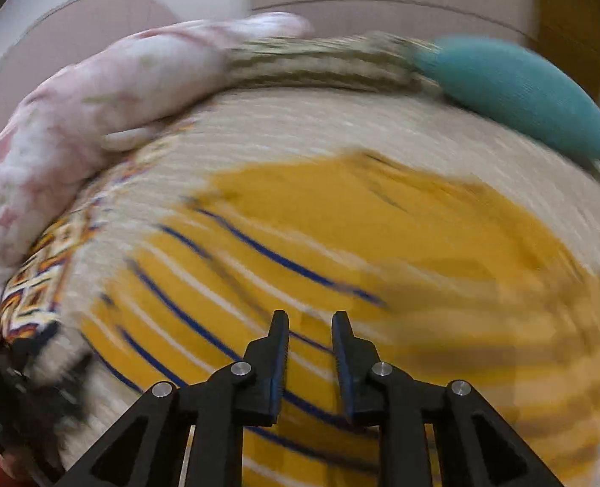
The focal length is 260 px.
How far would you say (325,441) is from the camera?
103 millimetres

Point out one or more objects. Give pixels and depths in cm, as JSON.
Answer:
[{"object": "sweater", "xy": [312, 234], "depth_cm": 18.2}]

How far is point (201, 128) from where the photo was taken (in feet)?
1.371

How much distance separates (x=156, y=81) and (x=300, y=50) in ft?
0.968

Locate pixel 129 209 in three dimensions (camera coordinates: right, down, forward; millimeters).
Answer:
(-231, -47, 297)

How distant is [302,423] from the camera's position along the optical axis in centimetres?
11.0

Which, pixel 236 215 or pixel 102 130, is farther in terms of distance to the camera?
pixel 102 130

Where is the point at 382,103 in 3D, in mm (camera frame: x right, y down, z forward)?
(133, -233, 372)

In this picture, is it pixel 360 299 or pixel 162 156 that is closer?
pixel 360 299

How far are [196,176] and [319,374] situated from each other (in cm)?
28.5

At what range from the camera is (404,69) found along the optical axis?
0.350 meters

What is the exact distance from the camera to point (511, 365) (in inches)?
3.80

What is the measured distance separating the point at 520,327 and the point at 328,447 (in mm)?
125

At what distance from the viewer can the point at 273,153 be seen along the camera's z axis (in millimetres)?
318

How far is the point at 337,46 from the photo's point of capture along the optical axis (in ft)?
1.220

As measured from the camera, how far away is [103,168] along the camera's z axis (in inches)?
16.81

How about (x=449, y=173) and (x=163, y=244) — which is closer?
(x=163, y=244)

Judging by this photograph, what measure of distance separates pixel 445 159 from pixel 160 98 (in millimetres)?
537
